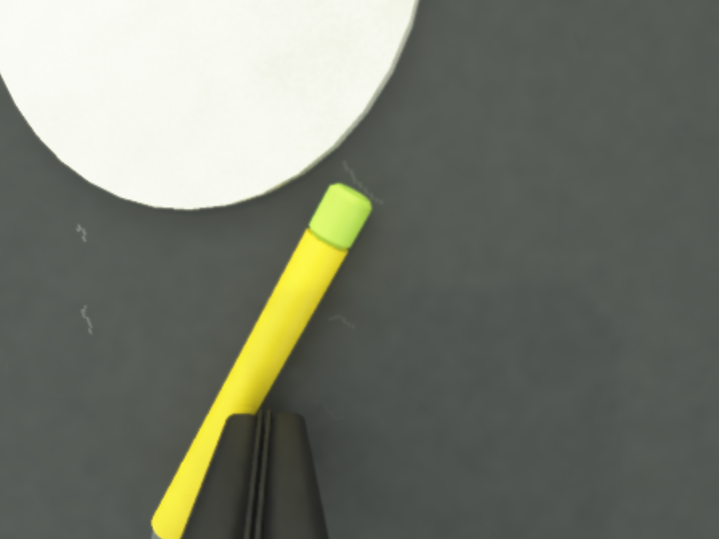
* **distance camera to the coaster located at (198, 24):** 3.6 inches
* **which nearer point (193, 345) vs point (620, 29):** point (620, 29)
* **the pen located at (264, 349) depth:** 3.8 inches
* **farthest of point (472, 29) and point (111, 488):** point (111, 488)
